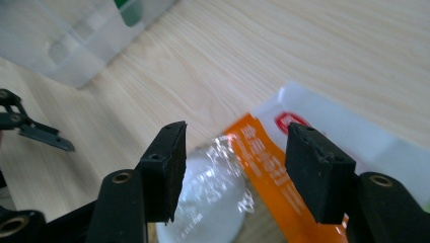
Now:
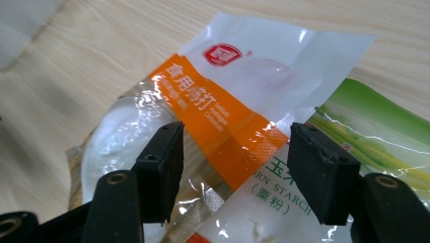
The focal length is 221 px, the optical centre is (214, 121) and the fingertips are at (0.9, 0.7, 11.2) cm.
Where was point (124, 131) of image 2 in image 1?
[199, 183]
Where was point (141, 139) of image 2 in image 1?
[213, 193]
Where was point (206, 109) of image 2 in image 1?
[282, 185]
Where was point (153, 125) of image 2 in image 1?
[226, 182]
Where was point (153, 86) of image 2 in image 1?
[228, 144]
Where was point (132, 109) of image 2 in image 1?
[207, 163]
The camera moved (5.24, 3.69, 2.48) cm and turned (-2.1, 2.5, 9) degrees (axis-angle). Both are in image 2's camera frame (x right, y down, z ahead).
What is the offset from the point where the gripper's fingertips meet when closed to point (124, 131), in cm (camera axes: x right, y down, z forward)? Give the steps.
Match in image 1: (199, 183)
Lens distortion: small
With the camera's turn undone = (199, 183) rotated by (2.1, -2.5, -9) degrees = (199, 177)
Disparity in x = 199 - 124 = 75 px
Pixels from centre = 199 - 214 = -15 px
Depth = (focal length · move right - pixels from centre · move ahead) / disparity = (221 · 5.24 - (-15) · 2.48) / 75 = (1158.04 - (-37.2)) / 75 = 1195.24 / 75 = 15.9 cm
Right of the camera = (x - centre x) · depth / focal length = (124 - 214) · 15.9 / 221 = -6.5 cm
Down from the camera = (y - centre y) · depth / focal length = (131 - 121) · 15.9 / 221 = 0.7 cm
Offset = (right, down, depth) - fingertips = (-6.5, 0.7, 15.9) - (0.9, 0.7, 11.2) = (-7.4, 0.0, 4.7) cm
Would closing now pinch that exact spot? no
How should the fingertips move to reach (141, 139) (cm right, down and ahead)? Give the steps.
Match in image 1: (213, 193)
Lens distortion: small
With the camera's turn undone = (213, 193) rotated by (2.1, -2.5, -9) degrees = (214, 184)
Disparity in x = 214 - 141 = 73 px
Pixels from centre = 214 - 214 = 0 px
Depth = (focal length · move right - pixels from centre · move ahead) / disparity = (221 · 5.24 - 0 · 2.48) / 73 = (1158.04 - 0) / 73 = 1158.04 / 73 = 15.9 cm
Right of the camera = (x - centre x) · depth / focal length = (141 - 214) · 15.9 / 221 = -5.3 cm
Down from the camera = (y - centre y) · depth / focal length = (139 - 121) · 15.9 / 221 = 1.3 cm
Offset = (right, down, depth) - fingertips = (-5.3, 1.3, 15.9) - (0.9, 0.7, 11.2) = (-6.2, 0.6, 4.7) cm
Would closing now pinch that exact spot? no
